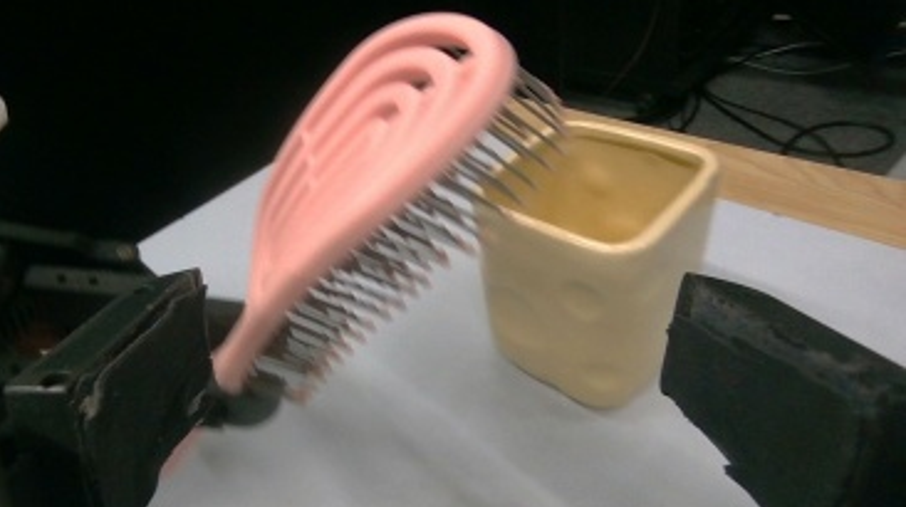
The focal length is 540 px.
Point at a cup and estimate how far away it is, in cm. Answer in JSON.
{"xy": [600, 258], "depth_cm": 19.9}
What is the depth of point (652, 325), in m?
0.231
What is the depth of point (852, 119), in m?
1.338
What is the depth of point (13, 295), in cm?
17.4
